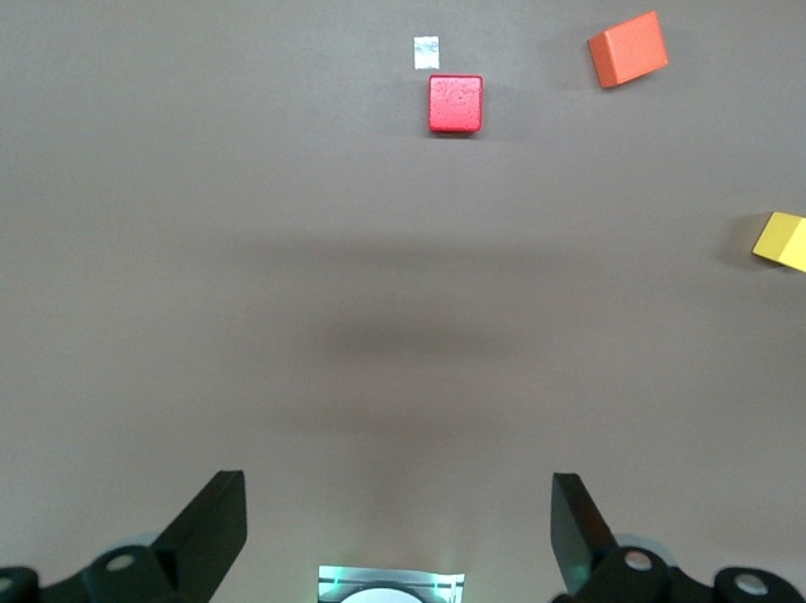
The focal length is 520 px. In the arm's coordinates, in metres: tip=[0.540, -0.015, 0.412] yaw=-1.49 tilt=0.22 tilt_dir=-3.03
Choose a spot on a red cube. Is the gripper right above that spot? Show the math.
Red cube: at (453, 94)
Spot straight below the gripper: (420, 229)
Offset right in the image ≈ 0.034 m
Offset up in the image ≈ 0.135 m
Image right, in the arm's axes = (cos(yaw), sin(yaw)) = (cos(-1.49), sin(-1.49)) = (0.081, -0.997)
Image up, in the arm's axes = (-sin(yaw), cos(yaw)) = (0.997, 0.081)
Move = offset right × image right + offset up × image up = 0.034 × (0.081, -0.997) + 0.135 × (0.997, 0.081) = (0.137, -0.023) m
Target = tip + move = (0.540, -0.015) + (0.137, -0.023) = (0.677, -0.038) m
Distance to move = √(0.137² + (-0.023)²) = 0.139 m
Lined up (within 0.02 m)? 0.139 ≥ 0.02, so no
